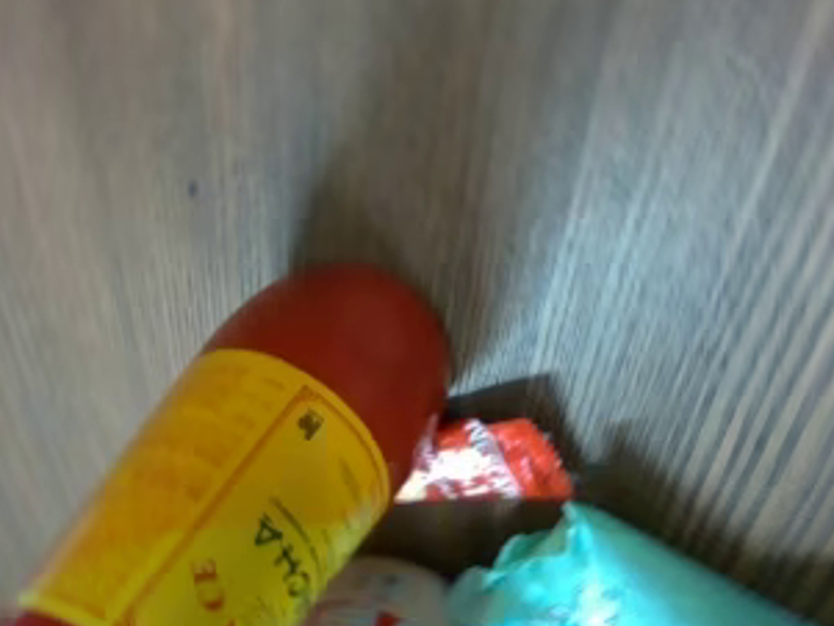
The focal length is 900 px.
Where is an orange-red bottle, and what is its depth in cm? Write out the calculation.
Pixel: (259, 472)
Opposite edges: (123, 457), (310, 599)
Span in the image = √((310 - 123)² + (599 - 457)²) = 235 px
Real span ≈ 5.0 cm
Distance = focal length × real span / span in the image = 900 × 5.0 / 235 = 19.1 cm
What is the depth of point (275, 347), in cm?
20.6
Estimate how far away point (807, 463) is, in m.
0.223
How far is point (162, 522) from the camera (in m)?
0.174
